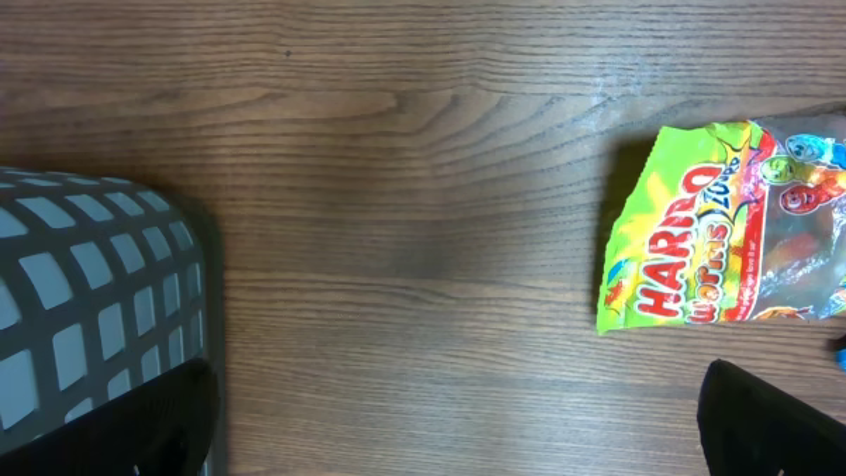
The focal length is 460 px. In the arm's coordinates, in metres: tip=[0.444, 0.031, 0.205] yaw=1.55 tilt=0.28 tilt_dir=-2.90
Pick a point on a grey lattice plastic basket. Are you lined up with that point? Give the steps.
Grey lattice plastic basket: pixel (104, 302)
Spot straight below the gripper: (474, 216)
Error right in the image ≈ -0.157 m
Error up in the image ≈ -0.020 m
Image right, in the arm's axes = (cos(yaw), sin(yaw)) = (cos(1.55), sin(1.55)) = (0.021, 1.000)
Image up, in the arm's axes = (-sin(yaw), cos(yaw)) = (-1.000, 0.021)
Move = error right × image right + error up × image up = -0.157 × (0.021, 1.000) + (-0.020) × (-1.000, 0.021) = (0.017, -0.157) m
New position = tip + move = (0.444, 0.031) + (0.017, -0.157) = (0.461, -0.126) m
Distance to move = √(0.017² + (-0.157)²) = 0.158 m
Lined up (within 0.02 m)? 0.158 ≥ 0.02, so no
